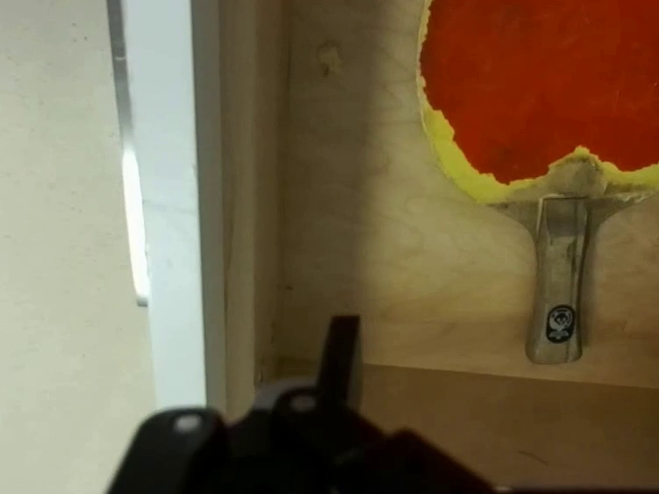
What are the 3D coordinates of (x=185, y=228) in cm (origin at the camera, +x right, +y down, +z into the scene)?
(-4.5, -0.6, 21.3)

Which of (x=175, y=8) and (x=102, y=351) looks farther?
(x=102, y=351)

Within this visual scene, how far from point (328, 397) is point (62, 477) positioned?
16.27 inches

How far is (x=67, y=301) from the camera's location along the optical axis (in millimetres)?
390

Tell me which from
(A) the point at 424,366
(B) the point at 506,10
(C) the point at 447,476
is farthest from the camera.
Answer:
(A) the point at 424,366

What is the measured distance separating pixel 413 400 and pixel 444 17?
206mm

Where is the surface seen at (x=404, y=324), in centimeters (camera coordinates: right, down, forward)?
(4.5, 4.6, 37.6)

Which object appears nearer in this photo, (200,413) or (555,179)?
(200,413)

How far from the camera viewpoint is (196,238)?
21.4 cm

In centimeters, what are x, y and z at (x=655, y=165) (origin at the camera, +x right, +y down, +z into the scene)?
(16.3, -4.1, 30.6)

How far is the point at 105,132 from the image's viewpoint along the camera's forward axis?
1.102 ft

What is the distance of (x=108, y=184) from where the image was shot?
35.0 centimetres

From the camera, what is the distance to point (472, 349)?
38.1cm

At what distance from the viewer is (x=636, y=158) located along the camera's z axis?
30.4cm

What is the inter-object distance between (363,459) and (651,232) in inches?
11.82

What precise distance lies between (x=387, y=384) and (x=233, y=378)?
0.132 metres

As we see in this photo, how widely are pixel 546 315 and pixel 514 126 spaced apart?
0.109 meters

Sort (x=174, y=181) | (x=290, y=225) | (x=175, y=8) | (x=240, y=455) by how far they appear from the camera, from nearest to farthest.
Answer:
(x=240, y=455) → (x=175, y=8) → (x=174, y=181) → (x=290, y=225)

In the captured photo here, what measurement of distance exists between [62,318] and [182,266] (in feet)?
0.685

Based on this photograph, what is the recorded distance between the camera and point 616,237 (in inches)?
13.31

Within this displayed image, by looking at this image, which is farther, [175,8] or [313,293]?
[313,293]

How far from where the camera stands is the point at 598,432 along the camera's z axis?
0.350 metres

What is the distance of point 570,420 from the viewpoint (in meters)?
0.356
